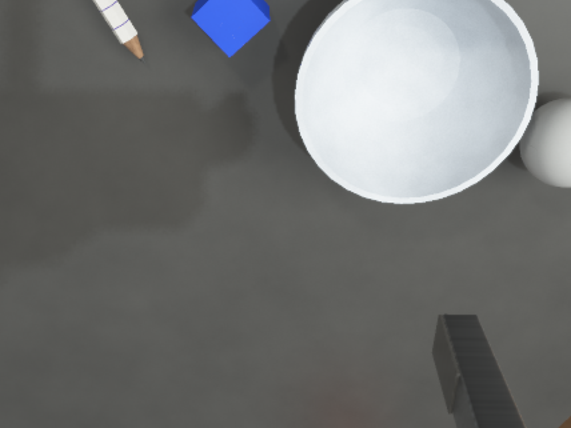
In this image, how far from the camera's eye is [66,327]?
0.45 metres

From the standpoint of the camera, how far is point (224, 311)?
0.45m

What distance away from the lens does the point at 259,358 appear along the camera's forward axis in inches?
18.27

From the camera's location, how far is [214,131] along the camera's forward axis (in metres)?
0.39

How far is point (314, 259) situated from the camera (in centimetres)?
42.9

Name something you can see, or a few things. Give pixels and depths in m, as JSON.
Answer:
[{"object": "bowl", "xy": [415, 87], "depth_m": 0.376}, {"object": "ball", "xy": [567, 143], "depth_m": 0.354}, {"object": "cube", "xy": [231, 12], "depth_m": 0.336}]

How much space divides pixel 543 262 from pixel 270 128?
6.84 inches

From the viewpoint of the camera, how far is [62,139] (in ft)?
1.28

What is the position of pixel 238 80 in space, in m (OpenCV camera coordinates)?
(-0.023, -0.065, 0.377)

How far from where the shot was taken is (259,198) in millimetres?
409

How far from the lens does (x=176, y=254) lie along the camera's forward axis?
426mm

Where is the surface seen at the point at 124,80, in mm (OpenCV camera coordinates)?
(-79, -66, 375)
